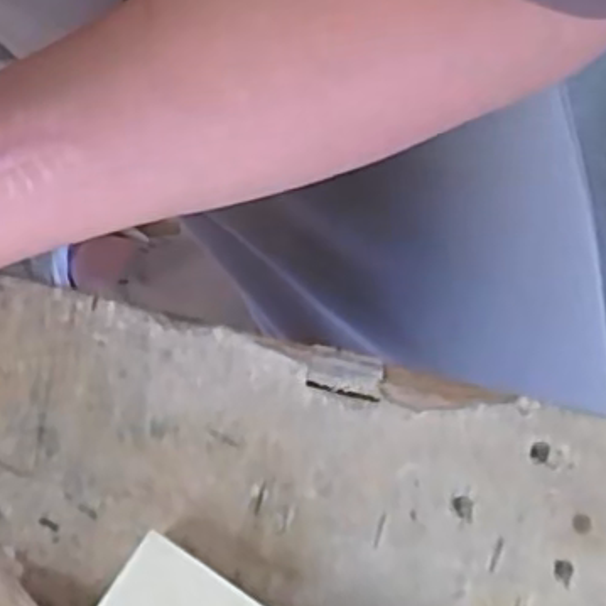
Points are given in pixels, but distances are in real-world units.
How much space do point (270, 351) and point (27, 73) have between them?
0.12 m

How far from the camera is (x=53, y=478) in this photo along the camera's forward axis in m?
0.30

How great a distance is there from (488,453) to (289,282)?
162 millimetres

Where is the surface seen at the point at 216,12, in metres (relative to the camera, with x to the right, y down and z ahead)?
(-0.024, -0.080, 0.255)

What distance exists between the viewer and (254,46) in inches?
10.04

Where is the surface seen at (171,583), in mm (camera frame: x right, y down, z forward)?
(-39, 81, 278)

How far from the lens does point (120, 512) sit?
0.980 ft

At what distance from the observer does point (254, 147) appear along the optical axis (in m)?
0.27

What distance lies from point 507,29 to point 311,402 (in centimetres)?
12.8

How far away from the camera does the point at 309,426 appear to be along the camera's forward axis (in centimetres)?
30.5

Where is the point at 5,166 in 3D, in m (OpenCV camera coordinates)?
(-0.082, -0.038, 0.254)

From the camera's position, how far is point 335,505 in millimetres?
303

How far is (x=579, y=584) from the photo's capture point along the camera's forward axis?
12.03 inches

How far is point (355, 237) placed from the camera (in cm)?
42.3

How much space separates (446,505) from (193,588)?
83 millimetres

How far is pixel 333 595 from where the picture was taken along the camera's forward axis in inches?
11.85

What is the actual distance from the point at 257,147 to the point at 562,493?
0.477 feet

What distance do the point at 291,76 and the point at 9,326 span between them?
12.4 centimetres
